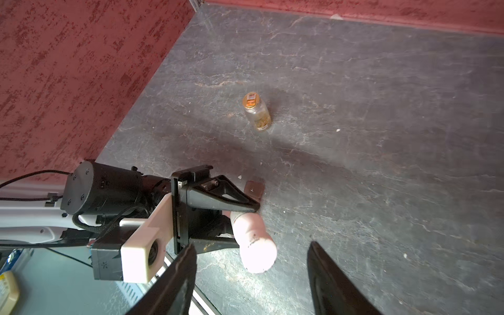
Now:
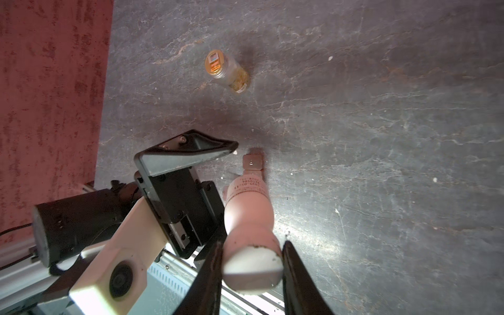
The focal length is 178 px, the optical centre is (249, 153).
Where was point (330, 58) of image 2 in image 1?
[338, 130]
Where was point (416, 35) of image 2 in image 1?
[403, 136]
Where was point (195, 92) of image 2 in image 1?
[222, 117]
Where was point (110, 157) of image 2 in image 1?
[122, 143]
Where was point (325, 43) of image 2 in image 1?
[336, 118]
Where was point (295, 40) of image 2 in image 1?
[314, 108]
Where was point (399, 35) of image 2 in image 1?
[392, 132]
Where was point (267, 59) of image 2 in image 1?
[289, 113]
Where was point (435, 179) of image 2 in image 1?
[405, 255]
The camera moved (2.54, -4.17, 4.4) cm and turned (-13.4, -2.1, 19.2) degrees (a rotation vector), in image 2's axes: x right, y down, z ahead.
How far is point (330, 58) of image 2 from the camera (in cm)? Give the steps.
In image 1: (338, 130)
Lens distortion: small, but non-square pixels can throw off triangulation
Estimated depth ≈ 30.7 cm
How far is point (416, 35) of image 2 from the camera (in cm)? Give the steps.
In image 1: (403, 136)
Lens distortion: small, but non-square pixels can throw off triangulation
Estimated depth ≈ 26.0 cm
